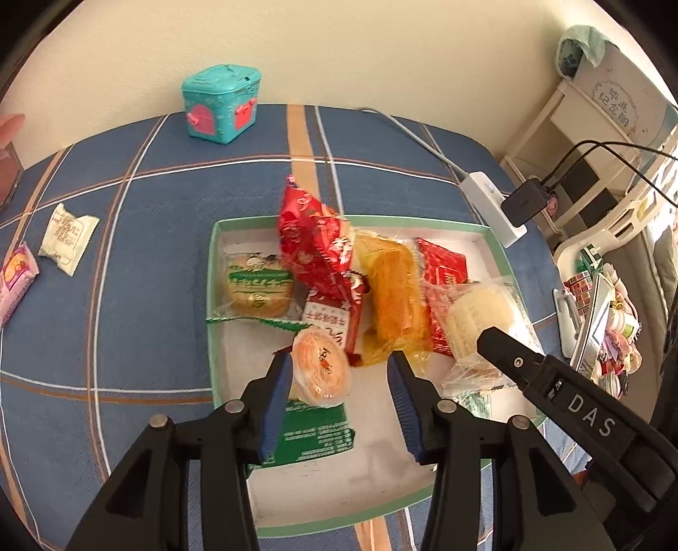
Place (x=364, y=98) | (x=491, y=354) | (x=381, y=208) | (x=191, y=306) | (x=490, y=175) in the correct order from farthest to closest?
(x=490, y=175), (x=364, y=98), (x=381, y=208), (x=191, y=306), (x=491, y=354)

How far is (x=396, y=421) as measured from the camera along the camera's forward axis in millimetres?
185

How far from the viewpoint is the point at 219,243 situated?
0.614ft

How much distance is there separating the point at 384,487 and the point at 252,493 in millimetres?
101

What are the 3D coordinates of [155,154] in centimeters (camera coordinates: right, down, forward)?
(-22.6, -16.9, 23.0)

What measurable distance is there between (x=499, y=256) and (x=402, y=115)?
1.026 feet

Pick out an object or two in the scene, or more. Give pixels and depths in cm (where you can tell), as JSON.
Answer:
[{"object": "yellow pack", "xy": [392, 293], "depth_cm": 17.9}, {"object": "round orange snack", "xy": [322, 373], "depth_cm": 14.1}, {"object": "green-label cake", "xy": [259, 284], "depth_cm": 17.2}, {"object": "shallow green-rimmed tray", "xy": [382, 466], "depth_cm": 16.7}, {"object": "white packet", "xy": [68, 242]}, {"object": "teal toy box", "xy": [220, 104], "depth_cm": 20.7}]

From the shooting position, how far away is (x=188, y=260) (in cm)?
19.5

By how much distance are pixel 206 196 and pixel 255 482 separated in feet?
0.831

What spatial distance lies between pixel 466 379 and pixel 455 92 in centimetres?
47.6

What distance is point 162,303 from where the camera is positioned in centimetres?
17.6

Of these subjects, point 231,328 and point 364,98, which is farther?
point 364,98

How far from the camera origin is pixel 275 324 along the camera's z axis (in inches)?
6.48

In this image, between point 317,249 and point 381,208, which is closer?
point 317,249

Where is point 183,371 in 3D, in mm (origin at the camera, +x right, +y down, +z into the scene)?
(-115, 60, 163)

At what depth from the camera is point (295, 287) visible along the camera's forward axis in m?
0.182

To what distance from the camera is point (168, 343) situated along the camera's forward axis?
16.7 centimetres

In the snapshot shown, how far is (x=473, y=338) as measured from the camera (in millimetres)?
156
